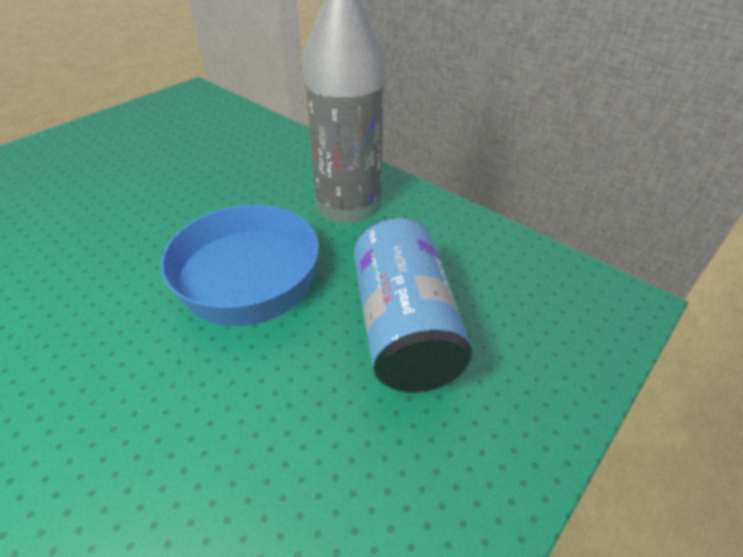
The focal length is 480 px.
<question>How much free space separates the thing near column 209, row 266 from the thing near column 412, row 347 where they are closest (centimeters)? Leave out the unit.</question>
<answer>3.0</answer>
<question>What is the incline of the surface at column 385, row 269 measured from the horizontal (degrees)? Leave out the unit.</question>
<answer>29</answer>
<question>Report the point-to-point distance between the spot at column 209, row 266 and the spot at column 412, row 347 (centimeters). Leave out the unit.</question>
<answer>21.6</answer>
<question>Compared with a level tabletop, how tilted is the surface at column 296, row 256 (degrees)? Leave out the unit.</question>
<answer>1</answer>
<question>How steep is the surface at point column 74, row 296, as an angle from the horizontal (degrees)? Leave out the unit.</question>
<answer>0</answer>
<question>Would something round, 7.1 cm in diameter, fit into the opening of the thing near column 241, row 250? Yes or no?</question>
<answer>Yes.</answer>
